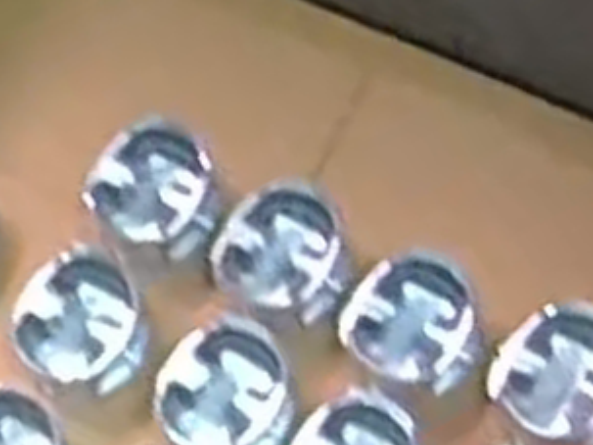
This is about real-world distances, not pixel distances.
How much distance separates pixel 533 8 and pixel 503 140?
0.084 meters

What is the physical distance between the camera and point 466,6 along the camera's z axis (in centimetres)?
91.3

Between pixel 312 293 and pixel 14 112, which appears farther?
pixel 14 112

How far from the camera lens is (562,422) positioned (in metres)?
0.836

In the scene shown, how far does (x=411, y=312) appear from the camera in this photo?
0.876 metres

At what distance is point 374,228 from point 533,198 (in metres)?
0.097

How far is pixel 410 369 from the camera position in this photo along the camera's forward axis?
87.1 cm

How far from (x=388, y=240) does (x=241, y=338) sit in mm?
127

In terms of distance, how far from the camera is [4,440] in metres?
0.847

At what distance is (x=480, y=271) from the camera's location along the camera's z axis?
919 millimetres

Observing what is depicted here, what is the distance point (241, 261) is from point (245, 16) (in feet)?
0.548

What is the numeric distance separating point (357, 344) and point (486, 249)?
108 mm

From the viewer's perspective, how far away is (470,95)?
0.935m

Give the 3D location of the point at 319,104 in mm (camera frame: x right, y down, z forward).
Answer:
(14, -71, 948)

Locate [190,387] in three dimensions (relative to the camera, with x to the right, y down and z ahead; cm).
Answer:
(-5.7, 8.9, 83.7)

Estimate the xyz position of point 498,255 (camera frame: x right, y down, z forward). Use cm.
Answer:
(11.9, 2.0, 91.4)

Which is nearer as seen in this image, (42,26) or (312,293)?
(312,293)

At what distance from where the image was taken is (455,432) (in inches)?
33.95

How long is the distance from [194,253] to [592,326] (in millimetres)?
227

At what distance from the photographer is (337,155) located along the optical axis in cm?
94.3
